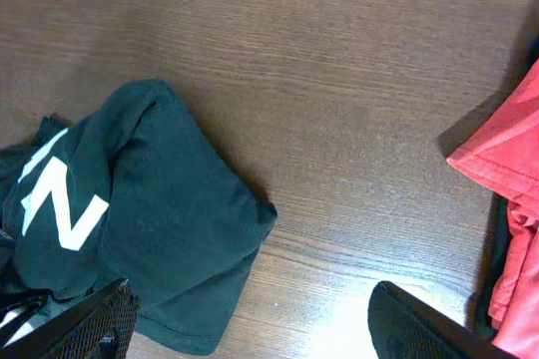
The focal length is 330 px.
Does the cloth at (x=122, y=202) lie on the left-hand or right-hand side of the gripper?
left
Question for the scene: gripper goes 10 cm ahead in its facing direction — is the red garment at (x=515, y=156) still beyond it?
yes
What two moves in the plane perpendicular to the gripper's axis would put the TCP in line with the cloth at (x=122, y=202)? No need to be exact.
left: 11 cm, then down: 6 cm
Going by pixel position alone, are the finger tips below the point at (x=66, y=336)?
no
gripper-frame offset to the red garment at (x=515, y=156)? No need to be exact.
right: 23 cm, then down: 3 cm, then forward: 20 cm
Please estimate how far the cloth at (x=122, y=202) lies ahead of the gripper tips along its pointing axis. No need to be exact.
approximately 16 cm
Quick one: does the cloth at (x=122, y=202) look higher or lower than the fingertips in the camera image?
higher
